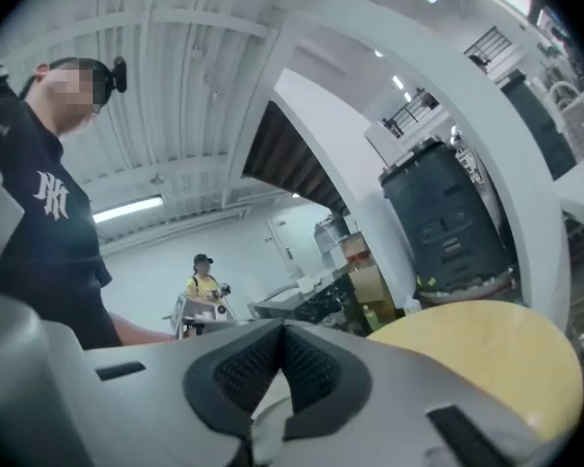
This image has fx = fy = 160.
range to the point at [382, 231]: 1.05 m
measured depth of the point at [394, 299]: 0.97 m
the point at [369, 327] compared to the point at [185, 116], nearer: The point at [369, 327]
sensor-to-point at [295, 223] distance: 4.28 m
distance from the point at [369, 327] to the point at [394, 299]: 0.27 m
the point at [295, 223] / the point at [185, 116] distance: 3.43 m
